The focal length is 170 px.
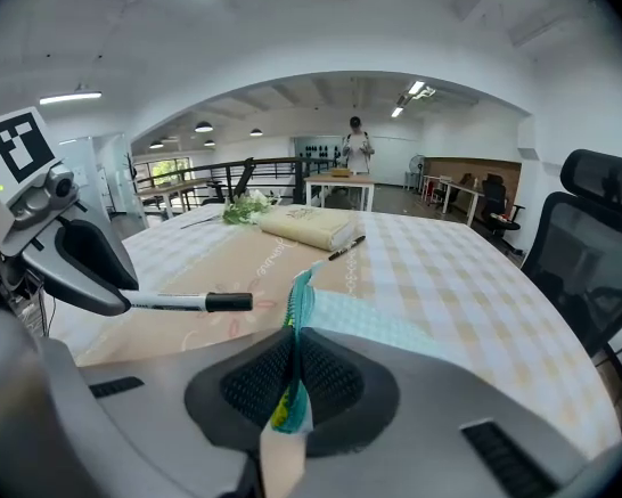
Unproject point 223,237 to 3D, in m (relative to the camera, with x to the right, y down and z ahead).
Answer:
(-0.240, -0.030, 0.438)

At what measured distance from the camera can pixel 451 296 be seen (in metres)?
0.244

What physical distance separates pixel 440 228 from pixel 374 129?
19.156ft

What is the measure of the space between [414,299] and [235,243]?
1.309ft

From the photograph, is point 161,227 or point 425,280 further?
point 161,227

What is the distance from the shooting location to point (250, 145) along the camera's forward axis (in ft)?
15.330

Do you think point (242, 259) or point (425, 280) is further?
point (242, 259)

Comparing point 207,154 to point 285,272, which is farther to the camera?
point 207,154

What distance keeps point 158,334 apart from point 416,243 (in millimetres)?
556

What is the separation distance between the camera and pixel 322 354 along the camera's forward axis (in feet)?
0.270

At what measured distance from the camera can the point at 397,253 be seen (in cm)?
37.2

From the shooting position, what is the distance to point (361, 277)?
0.976 feet

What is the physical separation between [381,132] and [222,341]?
6400 millimetres

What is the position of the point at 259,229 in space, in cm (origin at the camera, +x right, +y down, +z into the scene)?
(-15.2, -5.7, 48.9)

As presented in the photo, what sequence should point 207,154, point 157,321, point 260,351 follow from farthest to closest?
point 207,154 > point 157,321 > point 260,351

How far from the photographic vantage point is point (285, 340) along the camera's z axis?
9.6 centimetres

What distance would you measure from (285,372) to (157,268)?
0.378m

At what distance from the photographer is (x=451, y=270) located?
1.016ft

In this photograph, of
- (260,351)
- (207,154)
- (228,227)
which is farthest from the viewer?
(207,154)

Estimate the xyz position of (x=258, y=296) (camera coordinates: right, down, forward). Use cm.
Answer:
(-8.0, 7.3, 24.9)

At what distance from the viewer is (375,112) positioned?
4.413 metres

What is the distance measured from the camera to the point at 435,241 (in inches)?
17.05

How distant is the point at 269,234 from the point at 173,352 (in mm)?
352
